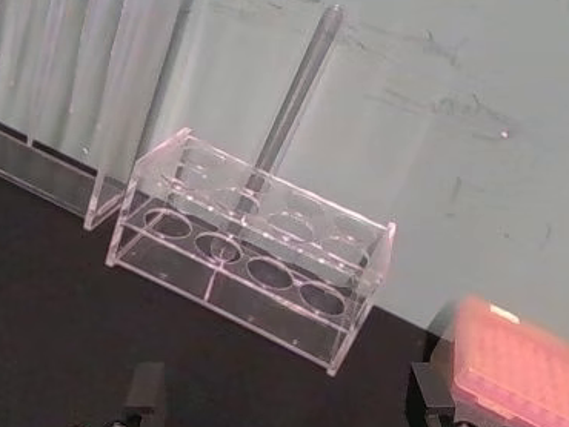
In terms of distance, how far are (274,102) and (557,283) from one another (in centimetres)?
22.2

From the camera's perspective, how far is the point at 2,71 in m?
0.444

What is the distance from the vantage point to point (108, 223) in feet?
1.322

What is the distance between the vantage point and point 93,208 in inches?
15.30

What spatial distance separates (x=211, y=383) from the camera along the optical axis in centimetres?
32.1

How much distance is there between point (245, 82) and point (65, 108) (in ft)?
0.471

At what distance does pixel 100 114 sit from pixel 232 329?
0.641 feet

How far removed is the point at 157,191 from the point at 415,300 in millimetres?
199

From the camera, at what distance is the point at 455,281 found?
424mm

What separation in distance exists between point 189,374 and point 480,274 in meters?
0.211

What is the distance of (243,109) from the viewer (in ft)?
1.356

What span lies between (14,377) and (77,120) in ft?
0.744

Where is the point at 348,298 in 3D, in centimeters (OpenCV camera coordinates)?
(4.3, 5.8, 41.8)

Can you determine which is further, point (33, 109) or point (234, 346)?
point (33, 109)

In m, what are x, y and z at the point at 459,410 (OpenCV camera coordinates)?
(0.093, 0.106, 0.332)

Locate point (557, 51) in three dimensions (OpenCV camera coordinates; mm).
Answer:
(157, -94, 350)

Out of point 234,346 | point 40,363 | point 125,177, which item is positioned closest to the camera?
point 40,363

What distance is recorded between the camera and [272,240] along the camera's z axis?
417 millimetres

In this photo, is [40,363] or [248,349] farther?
[248,349]

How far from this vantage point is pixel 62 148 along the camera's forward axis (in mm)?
458

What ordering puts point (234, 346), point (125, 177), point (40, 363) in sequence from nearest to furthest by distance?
point (40, 363)
point (234, 346)
point (125, 177)

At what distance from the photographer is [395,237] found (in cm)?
42.4

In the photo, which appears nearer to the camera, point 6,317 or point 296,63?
point 6,317
